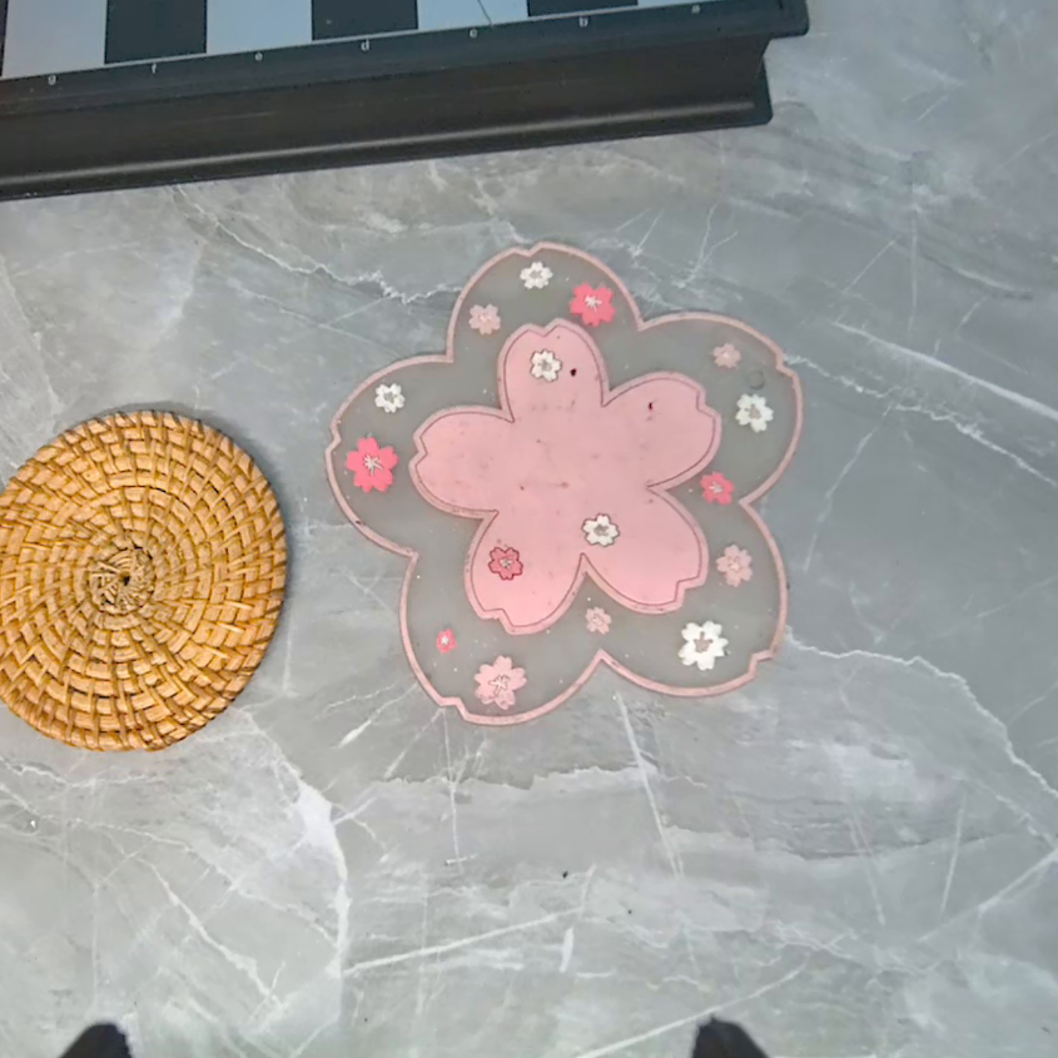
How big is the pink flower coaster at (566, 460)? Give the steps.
True size ≈ 14.7 cm
Opposite edges: (346, 509), (795, 445)
Size in the image = √((795 - 346)² + (509 - 445)²) = 454 px
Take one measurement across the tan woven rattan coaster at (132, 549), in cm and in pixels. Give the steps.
True size ≈ 10.6 cm
Opposite edges: (128, 412), (128, 748)
Size in the image = 748 - 412 = 336 px
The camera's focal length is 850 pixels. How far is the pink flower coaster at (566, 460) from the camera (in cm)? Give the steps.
Depth = focal length · true size / size in the image = 850 · 14.7 / 454 = 27.5 cm
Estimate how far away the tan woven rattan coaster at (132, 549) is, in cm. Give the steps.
Depth = focal length · true size / size in the image = 850 · 10.6 / 336 = 26.8 cm
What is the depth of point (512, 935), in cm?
24.7
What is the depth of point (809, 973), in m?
0.238
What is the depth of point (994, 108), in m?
0.294
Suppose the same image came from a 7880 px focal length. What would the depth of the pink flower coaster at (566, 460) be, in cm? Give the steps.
Depth = focal length · true size / size in the image = 7880 · 14.7 / 454 = 255.1 cm
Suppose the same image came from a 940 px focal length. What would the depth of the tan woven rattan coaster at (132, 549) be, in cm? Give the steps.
Depth = focal length · true size / size in the image = 940 · 10.6 / 336 = 29.7 cm
